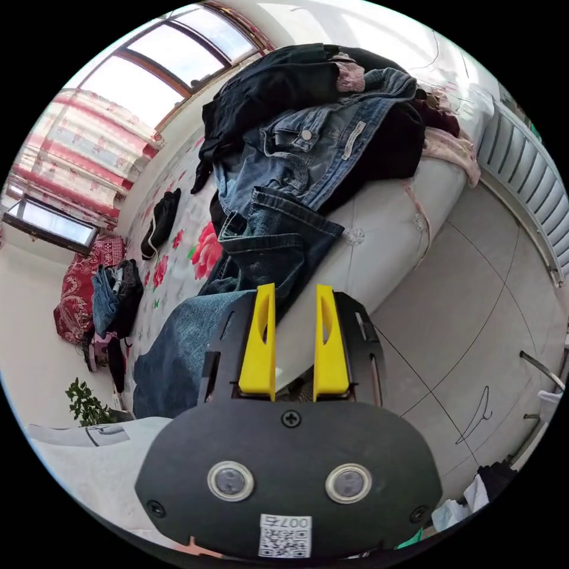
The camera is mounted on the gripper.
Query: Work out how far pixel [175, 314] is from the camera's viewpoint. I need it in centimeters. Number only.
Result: 38.6
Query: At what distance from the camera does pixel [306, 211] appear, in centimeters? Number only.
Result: 28.5
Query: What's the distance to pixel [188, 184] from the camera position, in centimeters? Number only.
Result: 77.6
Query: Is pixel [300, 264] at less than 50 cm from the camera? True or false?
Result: true
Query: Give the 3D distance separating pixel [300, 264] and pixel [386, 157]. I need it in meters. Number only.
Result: 0.274
